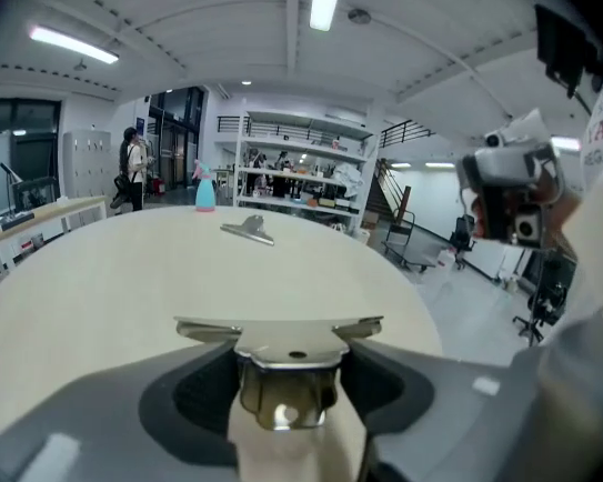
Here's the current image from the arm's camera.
farther-by pixel x=154, y=197 vs pixel x=395, y=341: 3.20 m
farther-by pixel x=424, y=277 vs pixel x=283, y=280: 1.99 m
farther-by pixel x=361, y=147 vs pixel x=293, y=261: 2.17 m
